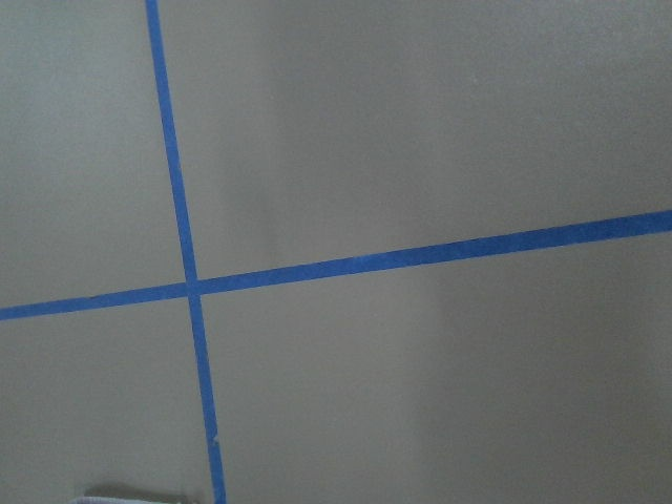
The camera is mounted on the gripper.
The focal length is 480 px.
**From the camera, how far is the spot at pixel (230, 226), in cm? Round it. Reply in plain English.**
The spot at pixel (230, 226) appears at a camera distance of 32 cm.

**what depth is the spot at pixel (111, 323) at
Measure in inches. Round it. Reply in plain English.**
From where the picture was taken, the spot at pixel (111, 323) is about 14 in away.

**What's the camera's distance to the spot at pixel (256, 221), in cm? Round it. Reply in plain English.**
The z-distance from the camera to the spot at pixel (256, 221) is 31 cm.

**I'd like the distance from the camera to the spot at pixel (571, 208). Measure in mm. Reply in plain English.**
From the viewpoint of this photo, the spot at pixel (571, 208) is 247 mm away.

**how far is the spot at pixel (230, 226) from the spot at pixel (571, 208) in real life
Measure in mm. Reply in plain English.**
Between the spot at pixel (571, 208) and the spot at pixel (230, 226), the distance is 205 mm.

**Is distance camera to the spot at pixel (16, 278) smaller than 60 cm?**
yes

